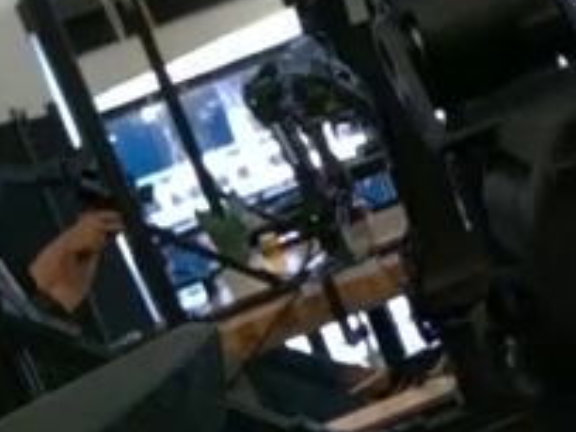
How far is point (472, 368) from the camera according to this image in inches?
29.92

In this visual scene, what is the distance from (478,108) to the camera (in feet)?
1.16

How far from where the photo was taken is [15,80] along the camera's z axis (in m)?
3.87

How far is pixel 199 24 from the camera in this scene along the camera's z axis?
4.04m

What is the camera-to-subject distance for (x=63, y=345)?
75.4 centimetres

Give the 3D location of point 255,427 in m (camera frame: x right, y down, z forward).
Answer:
(-0.025, 0.184, 0.825)

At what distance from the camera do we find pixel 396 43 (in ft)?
1.15

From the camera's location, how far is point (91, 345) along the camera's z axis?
748mm

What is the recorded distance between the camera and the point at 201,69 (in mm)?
4012

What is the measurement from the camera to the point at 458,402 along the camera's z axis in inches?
30.72
